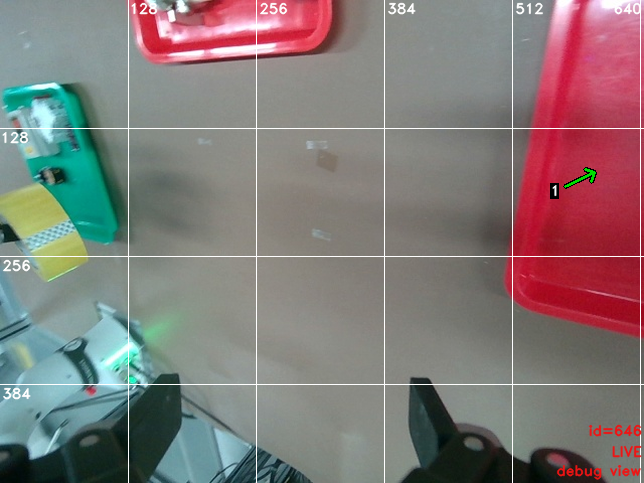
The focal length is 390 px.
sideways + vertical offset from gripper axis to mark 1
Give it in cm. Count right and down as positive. [+27.0, -10.3]
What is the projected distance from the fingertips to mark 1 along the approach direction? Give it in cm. 21.5
